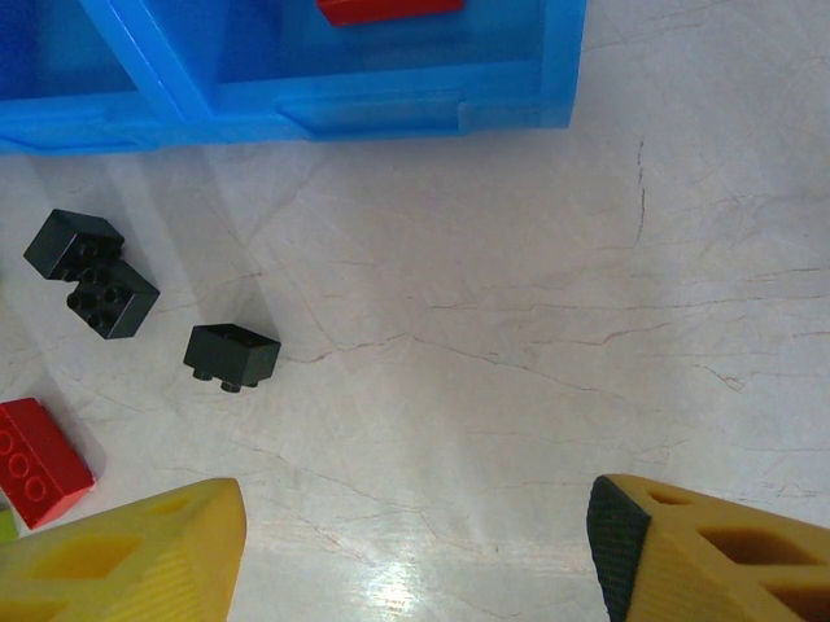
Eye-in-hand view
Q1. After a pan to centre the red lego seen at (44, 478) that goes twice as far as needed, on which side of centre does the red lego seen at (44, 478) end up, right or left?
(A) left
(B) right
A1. B

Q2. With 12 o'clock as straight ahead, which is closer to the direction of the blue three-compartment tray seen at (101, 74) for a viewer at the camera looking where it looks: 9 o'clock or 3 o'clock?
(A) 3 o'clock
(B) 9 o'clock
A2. B

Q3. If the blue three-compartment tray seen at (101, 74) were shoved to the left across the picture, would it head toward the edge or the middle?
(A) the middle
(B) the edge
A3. B

